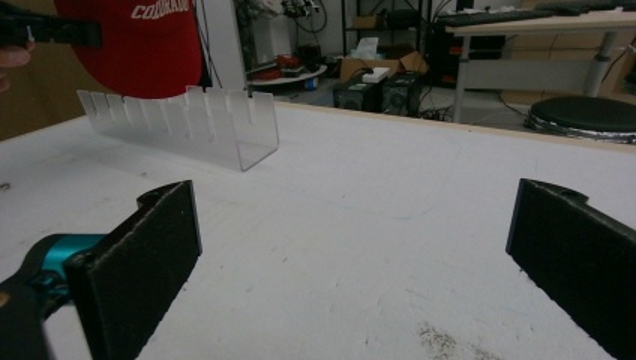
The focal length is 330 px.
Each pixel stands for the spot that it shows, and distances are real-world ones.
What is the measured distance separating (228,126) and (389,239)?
18.8cm

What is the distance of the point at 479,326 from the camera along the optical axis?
0.574ft

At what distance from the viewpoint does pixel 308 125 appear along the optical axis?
44.8 cm

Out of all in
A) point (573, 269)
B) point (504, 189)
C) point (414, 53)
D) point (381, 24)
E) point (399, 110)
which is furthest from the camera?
point (381, 24)

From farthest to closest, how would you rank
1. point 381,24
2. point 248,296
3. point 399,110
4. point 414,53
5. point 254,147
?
1. point 381,24
2. point 414,53
3. point 399,110
4. point 254,147
5. point 248,296

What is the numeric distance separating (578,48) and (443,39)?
1.03 m

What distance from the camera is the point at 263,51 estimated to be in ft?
10.29

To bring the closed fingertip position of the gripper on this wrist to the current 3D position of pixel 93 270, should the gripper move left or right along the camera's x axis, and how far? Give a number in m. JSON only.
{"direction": "left", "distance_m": 0.045}

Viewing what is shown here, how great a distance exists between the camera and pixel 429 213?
261 millimetres

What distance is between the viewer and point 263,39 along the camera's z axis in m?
3.08

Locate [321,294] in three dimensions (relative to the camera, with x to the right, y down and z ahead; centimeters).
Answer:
(0.2, 7.1, 20.1)

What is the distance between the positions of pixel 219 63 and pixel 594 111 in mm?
2196

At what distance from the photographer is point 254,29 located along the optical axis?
307.1 cm

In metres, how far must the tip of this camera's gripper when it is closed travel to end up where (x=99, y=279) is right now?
0.07

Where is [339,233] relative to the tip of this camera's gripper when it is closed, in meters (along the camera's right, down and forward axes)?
(0.008, 0.034, 0.137)

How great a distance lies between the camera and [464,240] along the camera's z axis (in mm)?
233

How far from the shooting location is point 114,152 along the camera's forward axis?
0.42m

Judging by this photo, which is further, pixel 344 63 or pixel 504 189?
pixel 344 63

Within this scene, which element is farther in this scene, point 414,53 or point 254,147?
point 414,53

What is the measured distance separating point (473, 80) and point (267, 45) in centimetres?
202.6

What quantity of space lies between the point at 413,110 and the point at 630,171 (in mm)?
1631

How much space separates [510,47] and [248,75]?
2065 mm

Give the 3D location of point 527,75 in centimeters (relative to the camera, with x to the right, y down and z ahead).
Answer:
(105.1, -52.1, 162.5)

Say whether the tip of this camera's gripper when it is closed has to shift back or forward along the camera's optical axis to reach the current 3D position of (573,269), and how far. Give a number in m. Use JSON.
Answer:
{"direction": "back", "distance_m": 0.039}

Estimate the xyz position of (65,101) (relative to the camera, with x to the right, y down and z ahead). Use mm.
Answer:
(-1246, -386, 1596)

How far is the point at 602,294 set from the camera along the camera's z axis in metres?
0.07

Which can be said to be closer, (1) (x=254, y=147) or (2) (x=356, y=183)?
(2) (x=356, y=183)
